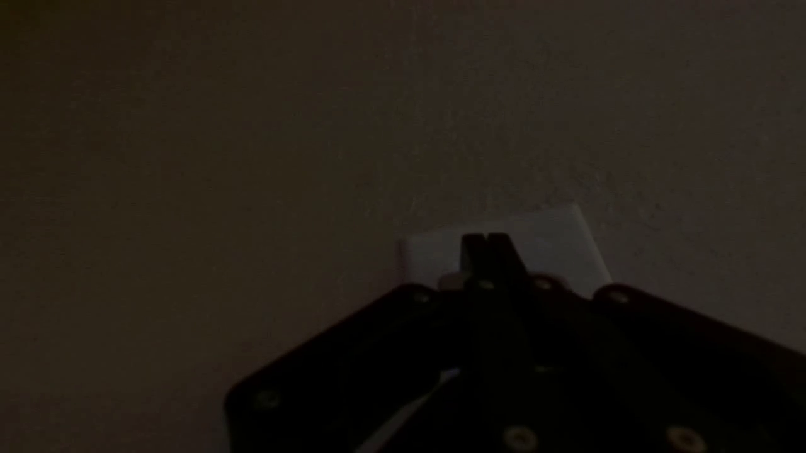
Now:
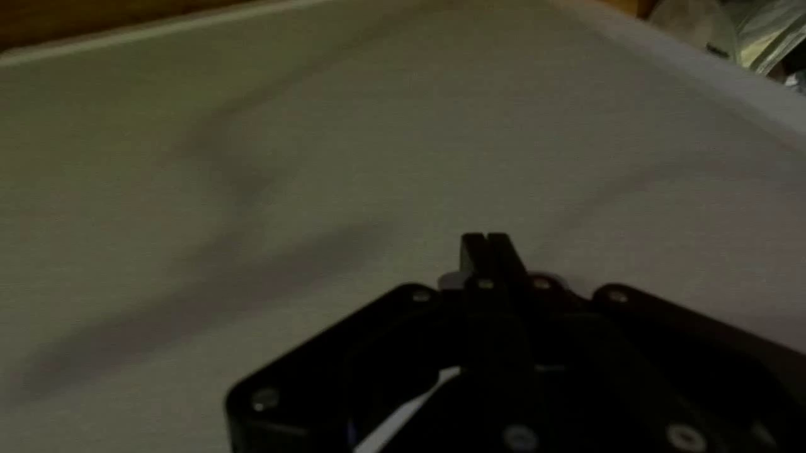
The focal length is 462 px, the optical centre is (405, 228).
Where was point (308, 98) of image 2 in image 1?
out of view
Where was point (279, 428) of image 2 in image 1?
on the gripper
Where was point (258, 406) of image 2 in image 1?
on the gripper
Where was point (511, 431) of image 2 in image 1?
on the gripper
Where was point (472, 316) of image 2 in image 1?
on the gripper
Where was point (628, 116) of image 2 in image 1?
out of view
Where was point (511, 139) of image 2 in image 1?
out of view
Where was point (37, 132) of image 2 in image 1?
out of view
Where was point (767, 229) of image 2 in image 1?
out of view
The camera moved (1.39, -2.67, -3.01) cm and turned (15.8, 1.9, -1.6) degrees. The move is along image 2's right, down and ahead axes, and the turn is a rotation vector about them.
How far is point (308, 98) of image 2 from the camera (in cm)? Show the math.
Same point in image 1: out of view, so can't triangulate
Depth by eye ≈ 51.4 cm
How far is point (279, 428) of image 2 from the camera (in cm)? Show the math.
Same point in image 1: it moves with the camera, so can't triangulate
Depth by eye ≈ 8.1 cm
